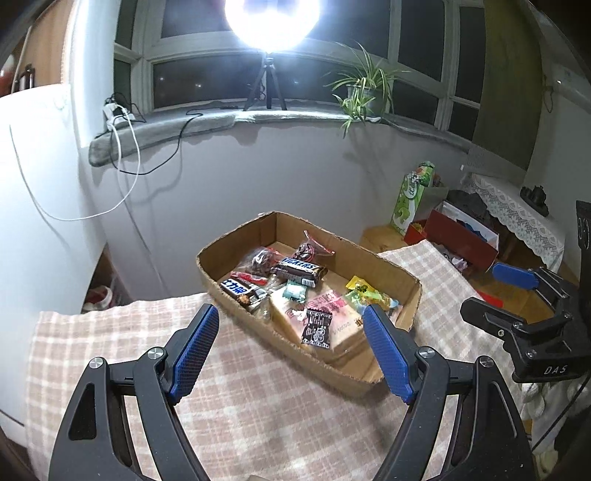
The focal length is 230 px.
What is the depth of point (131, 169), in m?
0.46
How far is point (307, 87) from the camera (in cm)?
112.6
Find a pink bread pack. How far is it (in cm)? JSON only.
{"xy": [346, 324], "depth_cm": 21.9}
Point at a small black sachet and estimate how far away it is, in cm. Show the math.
Pixel: (316, 329)
Edge pixels: (305, 325), (329, 331)
Size in pixels = √((329 - 305)² + (331 - 325)²) = 25 px
Actual size ≈ 2.4 cm
Distance from the camera = focal length × actual size / size in pixels = 230 × 2.4 / 25 = 22.1 cm
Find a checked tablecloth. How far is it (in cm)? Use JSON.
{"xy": [258, 407], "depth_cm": 18.6}
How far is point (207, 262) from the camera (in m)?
0.29
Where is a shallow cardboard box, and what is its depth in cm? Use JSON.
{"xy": [391, 266], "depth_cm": 27.8}
